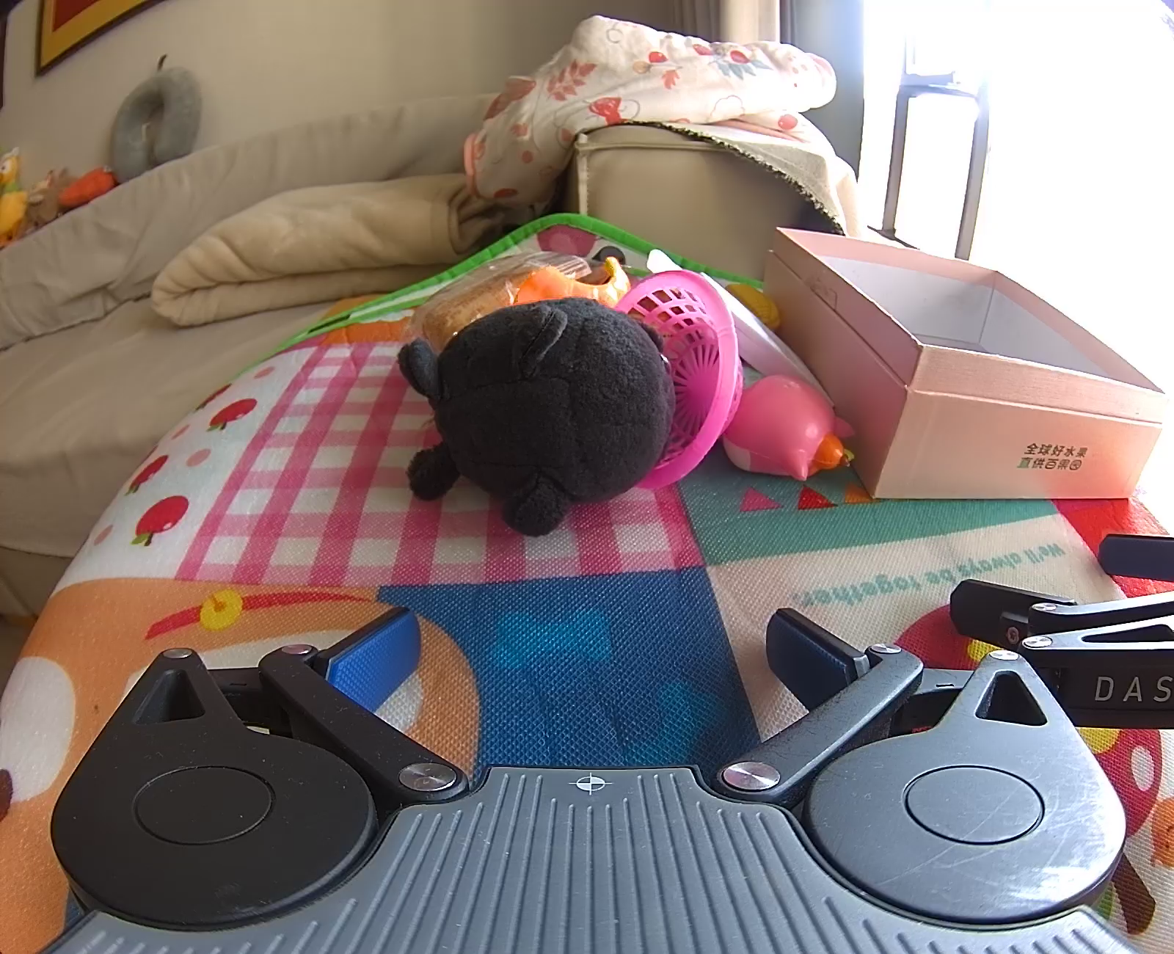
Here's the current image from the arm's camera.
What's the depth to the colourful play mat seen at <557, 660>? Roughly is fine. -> Around 0.15 m.
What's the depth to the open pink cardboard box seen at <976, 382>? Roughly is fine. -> Around 0.17 m.
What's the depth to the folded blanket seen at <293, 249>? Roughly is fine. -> Around 0.54 m.
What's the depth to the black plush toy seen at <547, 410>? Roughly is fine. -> Around 0.16 m.
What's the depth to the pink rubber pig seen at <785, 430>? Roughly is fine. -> Around 0.19 m.
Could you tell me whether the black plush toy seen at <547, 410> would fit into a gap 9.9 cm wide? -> yes
